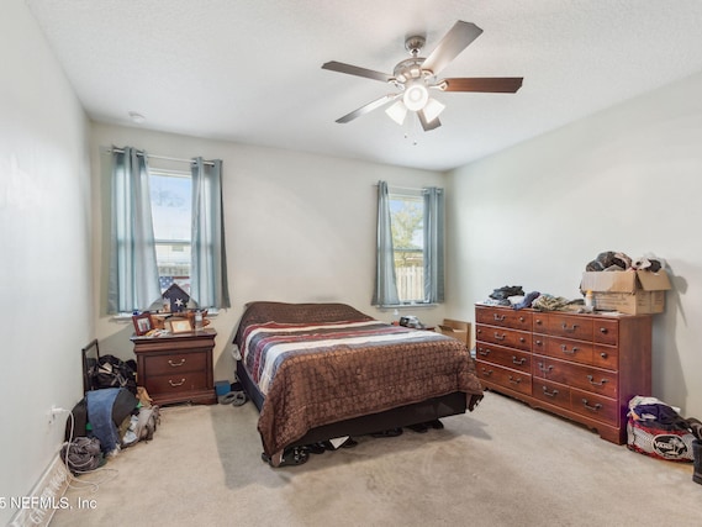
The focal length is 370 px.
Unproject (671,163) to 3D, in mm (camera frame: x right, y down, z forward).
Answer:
(2564, -797, 2889)

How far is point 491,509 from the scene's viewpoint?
6.40 ft

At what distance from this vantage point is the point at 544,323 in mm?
3299

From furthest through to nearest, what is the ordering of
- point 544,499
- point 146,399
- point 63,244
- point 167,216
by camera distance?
1. point 167,216
2. point 146,399
3. point 63,244
4. point 544,499

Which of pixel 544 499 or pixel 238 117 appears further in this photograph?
pixel 238 117

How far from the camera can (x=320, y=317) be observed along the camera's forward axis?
14.1 ft

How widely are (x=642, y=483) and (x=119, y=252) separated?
458cm

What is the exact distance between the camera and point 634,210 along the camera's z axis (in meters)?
3.14

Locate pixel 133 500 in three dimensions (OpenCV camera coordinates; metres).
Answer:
(-1.21, 1.33, 2.06)

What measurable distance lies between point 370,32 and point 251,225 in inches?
103

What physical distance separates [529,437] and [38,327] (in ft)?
11.1

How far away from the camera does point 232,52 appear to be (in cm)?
249

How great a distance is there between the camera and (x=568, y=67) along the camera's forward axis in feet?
8.68

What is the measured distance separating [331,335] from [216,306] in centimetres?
152

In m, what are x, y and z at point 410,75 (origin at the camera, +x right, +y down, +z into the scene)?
(0.38, -1.20, 2.33)

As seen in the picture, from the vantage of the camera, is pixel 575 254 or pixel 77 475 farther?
pixel 575 254

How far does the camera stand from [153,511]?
77.1 inches

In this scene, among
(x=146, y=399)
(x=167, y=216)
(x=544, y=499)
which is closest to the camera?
(x=544, y=499)

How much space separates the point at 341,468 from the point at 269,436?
1.70 feet

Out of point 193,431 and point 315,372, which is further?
point 193,431

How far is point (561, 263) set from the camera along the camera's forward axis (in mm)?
3768

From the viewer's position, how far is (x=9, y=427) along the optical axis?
5.44ft

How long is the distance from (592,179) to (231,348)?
4.12m
